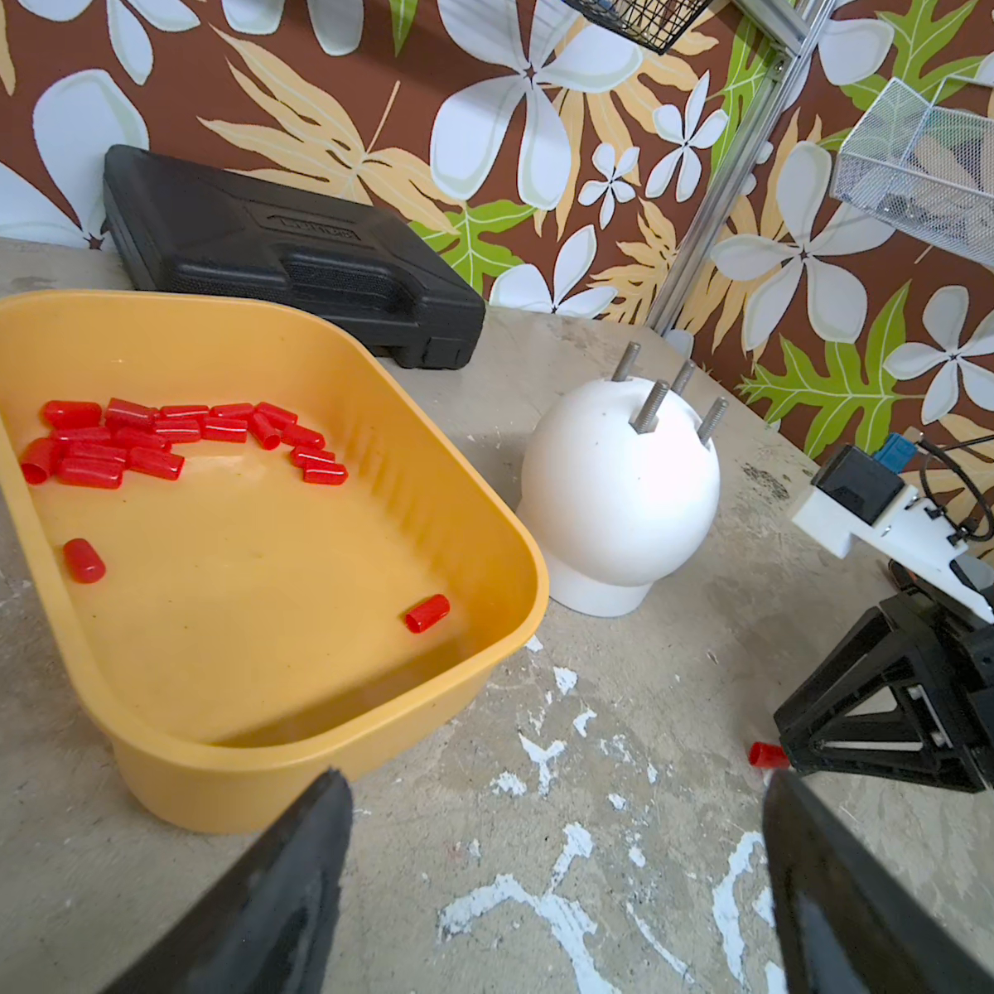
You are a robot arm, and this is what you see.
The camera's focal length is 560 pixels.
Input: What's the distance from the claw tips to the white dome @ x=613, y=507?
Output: Roughly 19.7 cm.
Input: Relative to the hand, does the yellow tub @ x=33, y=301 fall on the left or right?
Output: Looks like left.
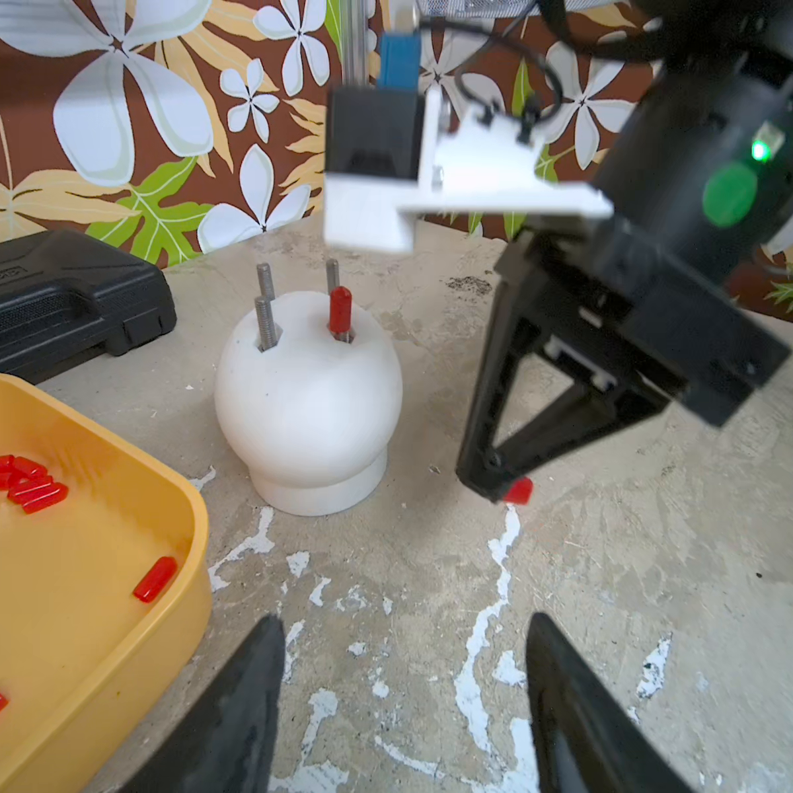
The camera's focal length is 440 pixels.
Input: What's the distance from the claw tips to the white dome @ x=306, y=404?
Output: Roughly 16.1 cm.
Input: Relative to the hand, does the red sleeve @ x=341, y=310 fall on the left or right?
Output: Looks like left.
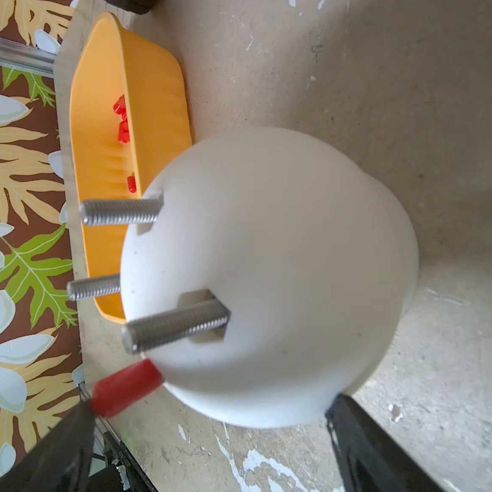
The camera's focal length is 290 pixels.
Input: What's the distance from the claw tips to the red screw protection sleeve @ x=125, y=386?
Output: Roughly 3.1 cm.
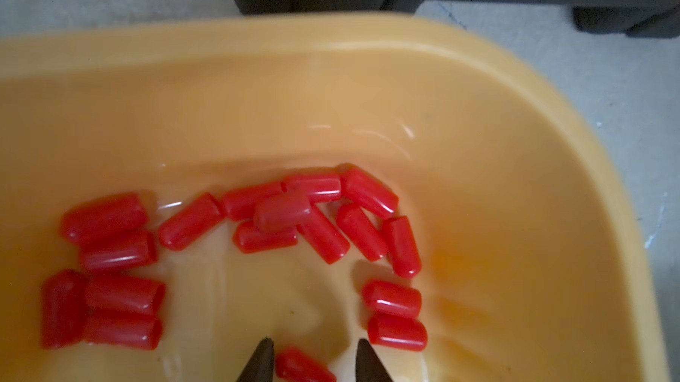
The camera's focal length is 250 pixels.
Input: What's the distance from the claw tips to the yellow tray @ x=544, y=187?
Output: Roughly 8.4 cm.
